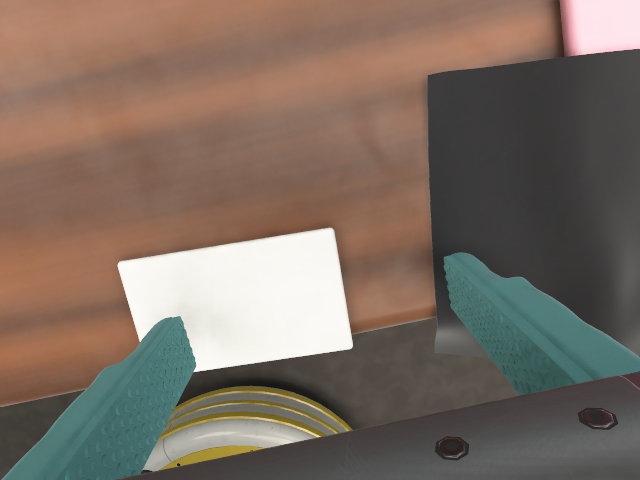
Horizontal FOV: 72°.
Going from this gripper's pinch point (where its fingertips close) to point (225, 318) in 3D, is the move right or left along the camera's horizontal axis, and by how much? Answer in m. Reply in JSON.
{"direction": "left", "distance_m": 0.043}

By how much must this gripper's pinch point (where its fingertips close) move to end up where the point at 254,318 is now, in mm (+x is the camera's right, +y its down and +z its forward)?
(-29, 6, 20)

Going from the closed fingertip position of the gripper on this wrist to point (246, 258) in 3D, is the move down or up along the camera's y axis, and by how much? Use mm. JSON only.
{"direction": "up", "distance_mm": 22}

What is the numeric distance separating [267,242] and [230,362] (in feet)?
0.20

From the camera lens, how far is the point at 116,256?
201 mm

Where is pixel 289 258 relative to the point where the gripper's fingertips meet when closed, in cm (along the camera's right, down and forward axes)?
(-1.2, -2.2, 1.3)

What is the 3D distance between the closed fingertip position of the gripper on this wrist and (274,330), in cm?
3.2

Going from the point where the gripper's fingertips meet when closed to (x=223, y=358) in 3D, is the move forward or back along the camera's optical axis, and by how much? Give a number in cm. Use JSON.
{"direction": "forward", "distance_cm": 2.6}

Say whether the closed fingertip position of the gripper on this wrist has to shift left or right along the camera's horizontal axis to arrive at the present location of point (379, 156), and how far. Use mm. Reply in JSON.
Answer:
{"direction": "right", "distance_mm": 27}

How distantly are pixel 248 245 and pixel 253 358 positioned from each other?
0.183ft

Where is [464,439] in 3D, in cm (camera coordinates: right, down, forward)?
(2.1, 2.9, 6.4)

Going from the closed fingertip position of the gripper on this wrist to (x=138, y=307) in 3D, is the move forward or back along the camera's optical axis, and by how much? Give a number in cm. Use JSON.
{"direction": "forward", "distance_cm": 2.0}

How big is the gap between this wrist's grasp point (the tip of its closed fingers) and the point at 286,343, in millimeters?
33

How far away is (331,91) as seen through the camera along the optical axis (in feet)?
0.60

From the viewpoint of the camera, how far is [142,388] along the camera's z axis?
0.14m

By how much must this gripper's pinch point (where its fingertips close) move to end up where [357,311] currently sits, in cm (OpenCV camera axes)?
(1.9, 0.3, 2.3)

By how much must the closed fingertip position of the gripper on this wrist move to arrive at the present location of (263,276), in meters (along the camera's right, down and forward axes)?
(-0.024, -0.014, 0.015)

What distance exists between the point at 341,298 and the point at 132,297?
0.10 m

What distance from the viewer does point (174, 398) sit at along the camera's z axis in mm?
160

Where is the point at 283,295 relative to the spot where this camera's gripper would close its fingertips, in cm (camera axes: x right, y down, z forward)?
(-1.5, -0.5, 1.7)
